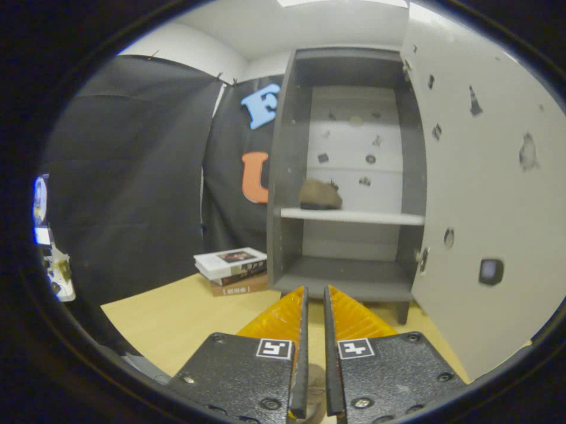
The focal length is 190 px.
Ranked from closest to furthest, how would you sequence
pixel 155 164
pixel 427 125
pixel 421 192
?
pixel 427 125, pixel 421 192, pixel 155 164

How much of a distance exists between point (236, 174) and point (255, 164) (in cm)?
13.2

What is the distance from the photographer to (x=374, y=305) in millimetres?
459

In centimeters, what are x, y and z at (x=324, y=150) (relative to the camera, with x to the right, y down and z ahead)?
(14.4, -25.9, 66.0)

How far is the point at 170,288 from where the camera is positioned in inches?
21.59

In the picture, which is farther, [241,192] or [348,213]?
[241,192]

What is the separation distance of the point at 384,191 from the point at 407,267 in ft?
1.007

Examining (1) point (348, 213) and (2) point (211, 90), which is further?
(2) point (211, 90)

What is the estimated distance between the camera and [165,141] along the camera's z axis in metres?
0.885

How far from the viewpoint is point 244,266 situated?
1.956 feet

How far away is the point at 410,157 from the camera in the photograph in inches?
18.66

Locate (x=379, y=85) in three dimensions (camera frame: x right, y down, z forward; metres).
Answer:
(0.363, -0.616, 0.556)

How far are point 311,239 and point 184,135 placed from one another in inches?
39.96

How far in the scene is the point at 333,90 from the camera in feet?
2.118

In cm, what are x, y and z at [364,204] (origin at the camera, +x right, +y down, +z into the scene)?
(27.2, -3.3, 61.2)

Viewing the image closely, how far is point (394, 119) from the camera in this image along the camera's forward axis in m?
0.566

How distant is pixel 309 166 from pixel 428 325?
704 mm

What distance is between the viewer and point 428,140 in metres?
0.295

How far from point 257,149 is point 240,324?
93.7 cm

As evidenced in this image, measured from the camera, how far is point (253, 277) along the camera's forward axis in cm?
60.9

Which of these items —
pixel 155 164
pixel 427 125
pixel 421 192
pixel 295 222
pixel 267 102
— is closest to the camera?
pixel 427 125

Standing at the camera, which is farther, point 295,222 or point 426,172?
point 295,222

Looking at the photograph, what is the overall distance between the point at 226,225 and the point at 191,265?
36.0 cm
